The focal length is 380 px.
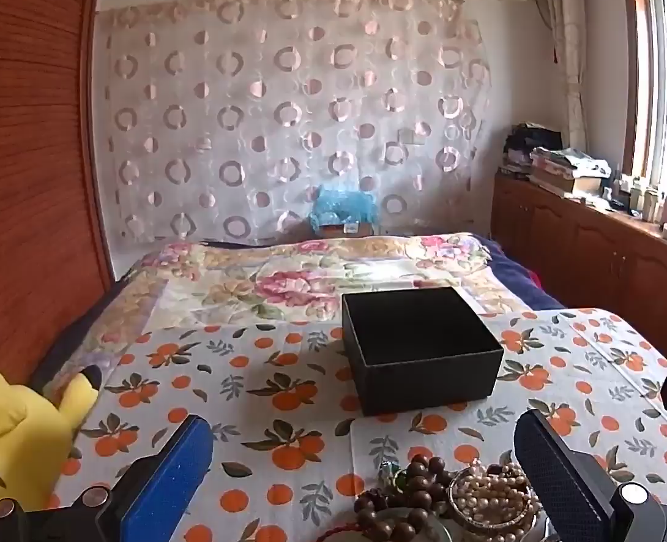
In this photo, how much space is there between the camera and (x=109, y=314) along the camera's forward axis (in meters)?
0.926

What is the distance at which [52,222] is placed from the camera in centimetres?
87.2

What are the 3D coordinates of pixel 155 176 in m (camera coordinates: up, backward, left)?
(0.568, -1.986, 1.044)

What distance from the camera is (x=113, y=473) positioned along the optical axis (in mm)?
242

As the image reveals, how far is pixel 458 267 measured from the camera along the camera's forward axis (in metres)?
1.352

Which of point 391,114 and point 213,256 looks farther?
point 391,114

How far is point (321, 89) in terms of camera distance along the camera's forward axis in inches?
76.66

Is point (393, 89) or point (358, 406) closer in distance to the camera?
point (358, 406)

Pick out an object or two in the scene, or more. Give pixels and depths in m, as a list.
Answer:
- open black square box (420,347): 0.387 m

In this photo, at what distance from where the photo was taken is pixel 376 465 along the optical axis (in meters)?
0.261

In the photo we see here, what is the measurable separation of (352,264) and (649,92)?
73.99 inches

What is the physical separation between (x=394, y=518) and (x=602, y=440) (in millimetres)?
212

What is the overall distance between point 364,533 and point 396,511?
0.027m

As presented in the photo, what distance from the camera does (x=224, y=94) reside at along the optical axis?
1.877 meters

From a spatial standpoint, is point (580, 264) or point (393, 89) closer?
point (580, 264)

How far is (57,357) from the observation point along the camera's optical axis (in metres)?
0.739

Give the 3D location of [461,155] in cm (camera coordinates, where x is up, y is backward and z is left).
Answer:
(70.7, -209.2, -75.0)

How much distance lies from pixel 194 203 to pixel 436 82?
1565 millimetres
